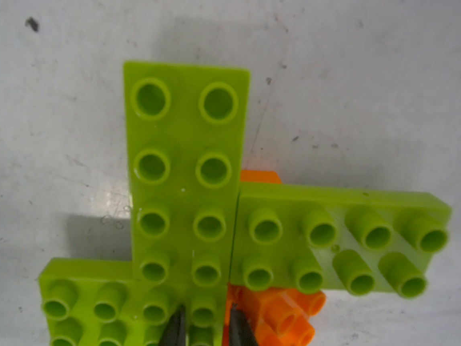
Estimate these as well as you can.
- TCP correction for the green brick at (x=101, y=307): left by 3.9 cm, up by 0.7 cm
- the orange stepped stem at (x=283, y=332) in-plane end effector correction: right by 2.5 cm, down by 0.2 cm
- viewer distance to the green brick at (x=101, y=307): 9.4 cm
